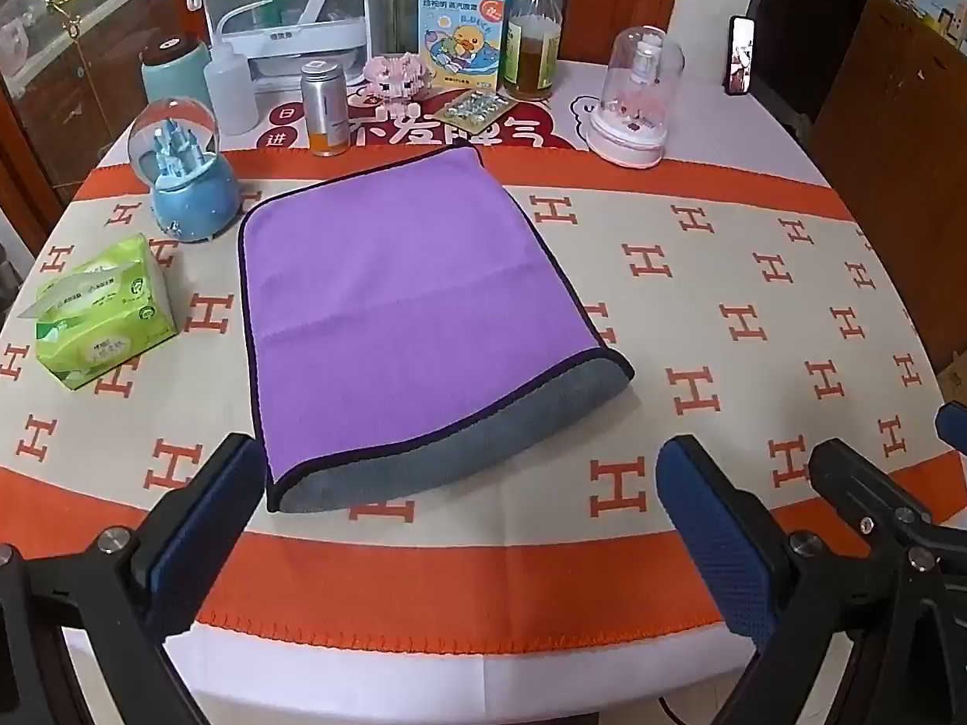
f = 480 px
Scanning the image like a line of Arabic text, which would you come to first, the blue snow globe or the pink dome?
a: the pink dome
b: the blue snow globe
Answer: a: the pink dome
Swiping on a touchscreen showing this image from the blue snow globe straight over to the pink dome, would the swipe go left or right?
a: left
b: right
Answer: b: right
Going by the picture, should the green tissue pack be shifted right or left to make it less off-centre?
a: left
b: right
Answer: b: right
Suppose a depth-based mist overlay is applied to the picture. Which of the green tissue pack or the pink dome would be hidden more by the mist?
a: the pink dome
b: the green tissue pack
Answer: a: the pink dome
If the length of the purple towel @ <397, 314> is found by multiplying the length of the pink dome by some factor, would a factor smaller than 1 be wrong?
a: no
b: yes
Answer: b: yes
